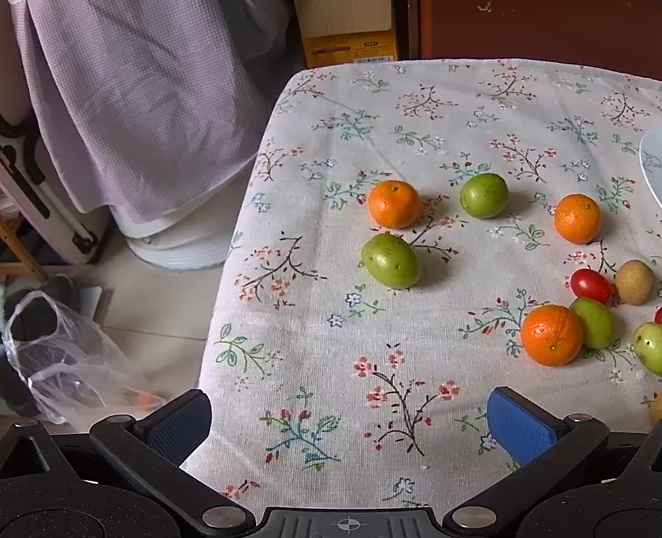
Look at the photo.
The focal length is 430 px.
Where along the depth axis is the spot at (166, 398), counting from the camera? (in cm) Round it. Answer in JSON. Answer: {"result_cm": 57}
Where along the depth axis is the spot at (48, 381), counting from the camera? (in cm) Round it. Answer in JSON. Answer: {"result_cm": 37}
Where along the depth axis is the spot at (471, 494), counting from the camera? (in cm) Round it. Answer in JSON. Answer: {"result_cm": 17}
Where along the depth axis is the spot at (343, 408), counting from the camera? (in cm) Round it. Answer in JSON. Answer: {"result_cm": 20}
Where along the depth axis is the spot at (628, 171), counting from the camera? (in cm) Round it. Answer in JSON. Answer: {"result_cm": 28}
